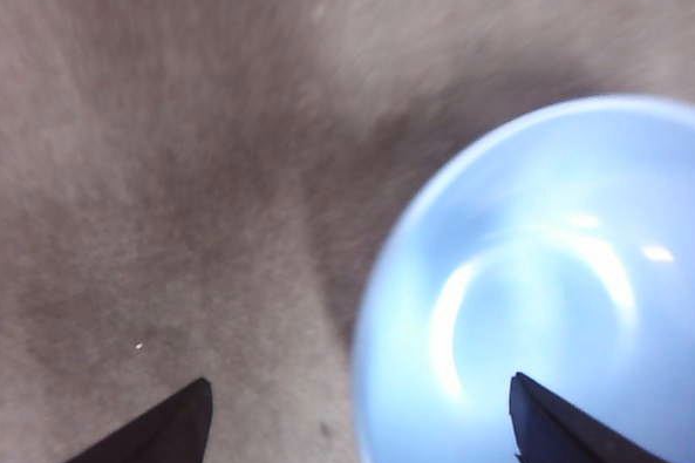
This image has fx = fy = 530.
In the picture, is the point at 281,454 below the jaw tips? yes
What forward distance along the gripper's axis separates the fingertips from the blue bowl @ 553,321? 5.3 centimeters
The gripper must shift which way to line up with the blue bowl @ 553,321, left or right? right
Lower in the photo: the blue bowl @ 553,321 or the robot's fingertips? the robot's fingertips
